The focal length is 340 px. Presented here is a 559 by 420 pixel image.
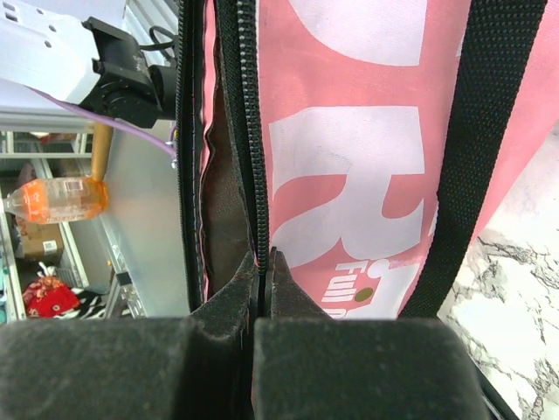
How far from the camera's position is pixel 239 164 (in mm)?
121

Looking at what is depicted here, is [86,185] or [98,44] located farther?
[86,185]

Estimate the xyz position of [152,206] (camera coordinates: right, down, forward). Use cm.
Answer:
(-22.7, -0.9, 60.1)

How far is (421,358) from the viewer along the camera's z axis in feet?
0.103

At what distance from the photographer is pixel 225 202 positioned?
0.523 ft

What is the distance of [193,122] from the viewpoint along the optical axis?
0.472 ft

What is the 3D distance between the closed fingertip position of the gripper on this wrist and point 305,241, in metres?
0.035

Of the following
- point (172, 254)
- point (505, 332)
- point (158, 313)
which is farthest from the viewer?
point (158, 313)

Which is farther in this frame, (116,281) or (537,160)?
(116,281)

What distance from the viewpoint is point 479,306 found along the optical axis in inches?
9.09

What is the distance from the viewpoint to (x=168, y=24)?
0.491 meters

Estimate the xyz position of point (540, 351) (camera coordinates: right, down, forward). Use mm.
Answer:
(159, 86, 209)

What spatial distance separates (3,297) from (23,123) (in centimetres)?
166.3

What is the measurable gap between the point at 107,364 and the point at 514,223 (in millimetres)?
240

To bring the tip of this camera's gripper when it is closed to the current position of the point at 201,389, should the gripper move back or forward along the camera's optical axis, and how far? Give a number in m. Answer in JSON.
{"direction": "back", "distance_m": 0.104}

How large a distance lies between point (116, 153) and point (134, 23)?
25.5 cm

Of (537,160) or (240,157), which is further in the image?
(537,160)

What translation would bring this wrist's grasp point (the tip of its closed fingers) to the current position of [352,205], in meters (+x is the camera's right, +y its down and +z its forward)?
(0.043, -0.023, 0.029)

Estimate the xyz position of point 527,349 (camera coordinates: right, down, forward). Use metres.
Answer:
(0.155, 0.087, 0.214)

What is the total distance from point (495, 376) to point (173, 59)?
0.487 m

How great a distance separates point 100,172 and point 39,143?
2.004 metres

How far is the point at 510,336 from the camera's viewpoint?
0.719 feet

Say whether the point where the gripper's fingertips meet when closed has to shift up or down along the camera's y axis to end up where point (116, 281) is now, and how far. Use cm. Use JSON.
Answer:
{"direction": "down", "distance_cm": 12.8}

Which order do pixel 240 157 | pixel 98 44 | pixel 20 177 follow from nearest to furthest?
pixel 240 157 < pixel 98 44 < pixel 20 177

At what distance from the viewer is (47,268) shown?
1868 millimetres

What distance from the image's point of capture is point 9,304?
5.702 feet

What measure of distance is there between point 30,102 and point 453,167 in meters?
0.709
